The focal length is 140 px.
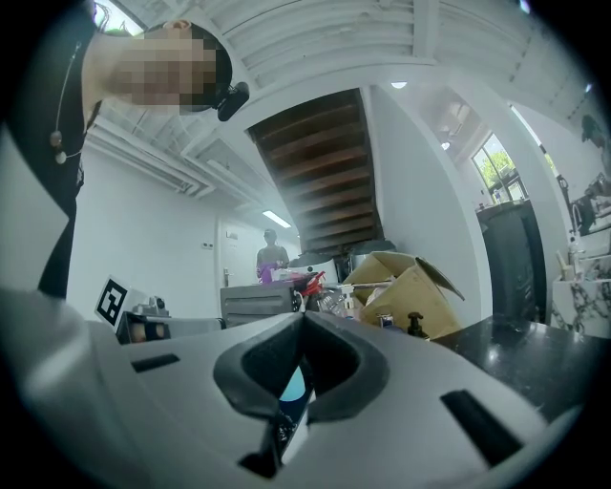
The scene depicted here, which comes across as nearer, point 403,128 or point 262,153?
point 403,128

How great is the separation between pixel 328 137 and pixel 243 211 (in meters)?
2.172

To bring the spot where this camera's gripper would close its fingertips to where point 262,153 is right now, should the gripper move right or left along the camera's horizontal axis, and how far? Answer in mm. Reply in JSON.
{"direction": "left", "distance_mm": 497}

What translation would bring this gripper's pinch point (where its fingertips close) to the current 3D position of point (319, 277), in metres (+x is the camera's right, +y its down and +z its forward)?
(0.082, 0.136, 0.672)

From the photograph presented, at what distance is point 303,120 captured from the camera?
1231mm

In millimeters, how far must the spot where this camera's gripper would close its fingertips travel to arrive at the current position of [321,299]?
643

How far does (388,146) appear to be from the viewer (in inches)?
47.12

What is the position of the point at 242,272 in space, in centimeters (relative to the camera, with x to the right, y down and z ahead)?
(-121.8, 56.4, 259.2)

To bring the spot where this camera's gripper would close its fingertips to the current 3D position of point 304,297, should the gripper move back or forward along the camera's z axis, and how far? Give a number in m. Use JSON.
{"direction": "forward", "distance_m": 0.596}

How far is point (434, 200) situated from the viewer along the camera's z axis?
764mm

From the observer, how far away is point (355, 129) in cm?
129.1

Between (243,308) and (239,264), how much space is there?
205.8 centimetres

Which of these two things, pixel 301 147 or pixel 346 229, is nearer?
pixel 301 147

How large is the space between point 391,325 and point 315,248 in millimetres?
2181

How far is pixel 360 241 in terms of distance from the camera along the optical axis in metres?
2.345

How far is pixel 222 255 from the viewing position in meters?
2.256

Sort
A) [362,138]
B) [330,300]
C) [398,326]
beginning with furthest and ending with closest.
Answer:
1. [362,138]
2. [330,300]
3. [398,326]

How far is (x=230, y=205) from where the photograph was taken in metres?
2.605

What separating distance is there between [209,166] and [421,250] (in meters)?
2.545

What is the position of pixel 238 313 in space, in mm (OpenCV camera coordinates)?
(-388, 406, 736)

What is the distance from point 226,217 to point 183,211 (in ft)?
2.768

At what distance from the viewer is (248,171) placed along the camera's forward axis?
1.986m

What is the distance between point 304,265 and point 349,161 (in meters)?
1.329

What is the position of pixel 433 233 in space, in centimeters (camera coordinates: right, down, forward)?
(94.5, -7.1, 85.6)

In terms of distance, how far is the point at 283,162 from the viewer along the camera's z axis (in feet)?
5.346

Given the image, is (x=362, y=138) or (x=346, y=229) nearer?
(x=362, y=138)

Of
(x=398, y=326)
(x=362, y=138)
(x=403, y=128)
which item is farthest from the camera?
(x=362, y=138)
